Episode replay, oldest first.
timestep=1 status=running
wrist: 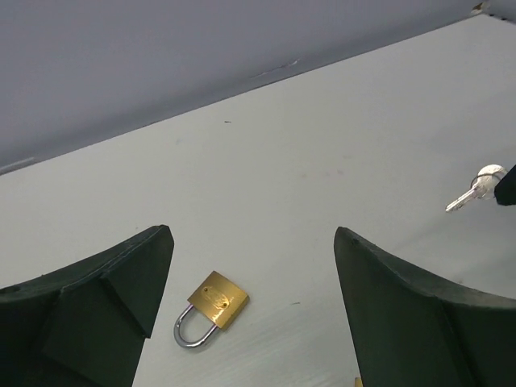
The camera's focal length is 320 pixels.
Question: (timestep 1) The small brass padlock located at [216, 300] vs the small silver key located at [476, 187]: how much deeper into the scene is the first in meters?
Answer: 0.09 m behind.

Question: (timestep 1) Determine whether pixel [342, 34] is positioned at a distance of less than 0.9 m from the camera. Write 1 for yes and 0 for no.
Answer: 1

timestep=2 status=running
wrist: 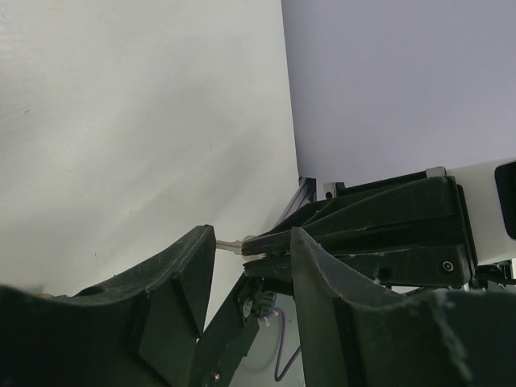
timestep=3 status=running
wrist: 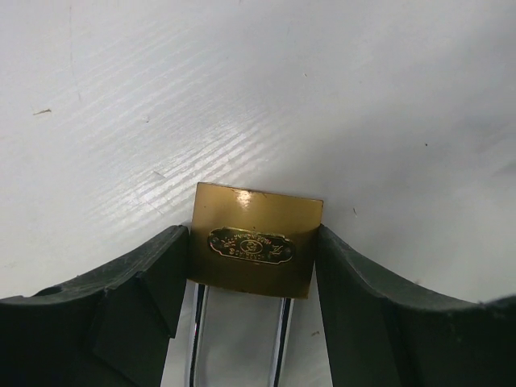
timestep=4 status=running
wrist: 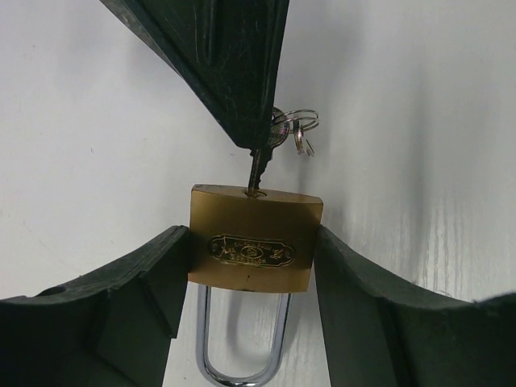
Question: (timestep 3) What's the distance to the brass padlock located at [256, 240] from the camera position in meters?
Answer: Roughly 0.14 m.

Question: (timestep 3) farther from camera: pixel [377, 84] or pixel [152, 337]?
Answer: Pixel [377, 84], I'd say.

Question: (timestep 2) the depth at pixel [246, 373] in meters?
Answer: Approximately 0.54 m.

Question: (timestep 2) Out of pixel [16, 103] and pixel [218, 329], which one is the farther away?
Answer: Probably pixel [218, 329].

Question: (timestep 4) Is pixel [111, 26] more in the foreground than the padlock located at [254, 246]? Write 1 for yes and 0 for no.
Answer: 0

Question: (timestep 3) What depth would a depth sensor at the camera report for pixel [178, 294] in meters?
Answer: It's 0.13 m away.

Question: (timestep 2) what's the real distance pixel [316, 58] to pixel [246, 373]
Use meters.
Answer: 0.60 m or so.

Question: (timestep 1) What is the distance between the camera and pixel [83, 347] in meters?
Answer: 0.08 m, roughly.

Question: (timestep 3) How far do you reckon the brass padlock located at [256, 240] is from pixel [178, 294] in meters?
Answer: Around 0.04 m, point to point.

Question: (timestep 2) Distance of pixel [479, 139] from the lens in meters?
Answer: It's roughly 0.58 m from the lens.

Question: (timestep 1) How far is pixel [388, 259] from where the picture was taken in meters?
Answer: It's roughly 0.10 m from the lens.

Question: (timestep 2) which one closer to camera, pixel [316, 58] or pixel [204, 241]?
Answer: That would be pixel [204, 241].

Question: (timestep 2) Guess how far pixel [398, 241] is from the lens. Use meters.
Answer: The depth is 0.19 m.

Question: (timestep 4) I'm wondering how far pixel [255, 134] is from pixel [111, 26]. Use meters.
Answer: Around 0.20 m.

